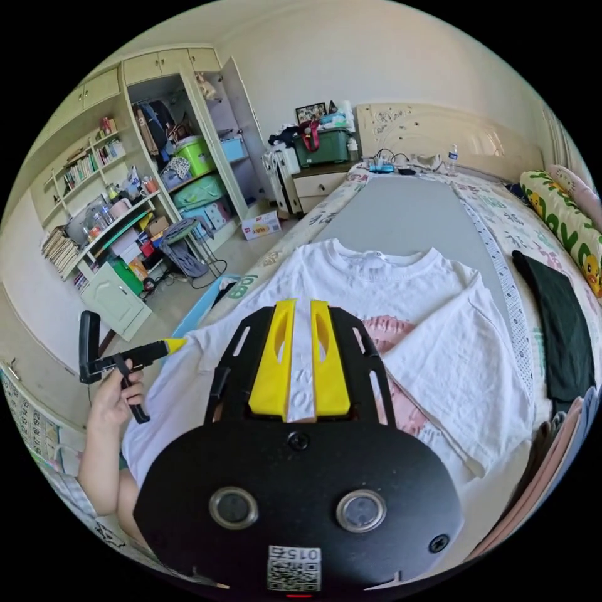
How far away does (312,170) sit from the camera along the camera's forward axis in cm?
224.1

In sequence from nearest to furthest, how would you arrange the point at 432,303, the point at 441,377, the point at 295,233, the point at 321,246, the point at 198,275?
the point at 441,377 < the point at 432,303 < the point at 321,246 < the point at 295,233 < the point at 198,275

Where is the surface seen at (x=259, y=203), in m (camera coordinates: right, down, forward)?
(-1.030, -2.420, 3.783)

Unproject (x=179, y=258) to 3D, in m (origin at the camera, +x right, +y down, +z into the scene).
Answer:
(-1.851, -0.697, 2.234)

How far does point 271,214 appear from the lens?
2667 mm

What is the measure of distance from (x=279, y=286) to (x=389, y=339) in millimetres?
369

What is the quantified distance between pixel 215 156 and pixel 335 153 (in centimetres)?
199.2

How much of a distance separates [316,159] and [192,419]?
3223 millimetres

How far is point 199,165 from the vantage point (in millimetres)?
2281

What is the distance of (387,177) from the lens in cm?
141.9

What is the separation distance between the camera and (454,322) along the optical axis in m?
0.33

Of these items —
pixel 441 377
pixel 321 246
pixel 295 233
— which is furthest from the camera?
pixel 295 233

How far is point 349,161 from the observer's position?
2.16 meters

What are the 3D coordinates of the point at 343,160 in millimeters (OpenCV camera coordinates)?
(621, -2200, 2152)

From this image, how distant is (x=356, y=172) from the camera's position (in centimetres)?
170.1

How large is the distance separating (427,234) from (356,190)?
913 millimetres

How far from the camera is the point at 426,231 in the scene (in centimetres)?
62.5

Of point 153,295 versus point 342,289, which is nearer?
point 342,289

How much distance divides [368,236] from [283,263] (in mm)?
376

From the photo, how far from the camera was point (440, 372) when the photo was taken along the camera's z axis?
0.28 meters

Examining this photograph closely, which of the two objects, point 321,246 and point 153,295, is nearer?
point 321,246

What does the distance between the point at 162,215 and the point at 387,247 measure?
11.347ft

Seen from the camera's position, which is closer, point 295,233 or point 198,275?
point 295,233
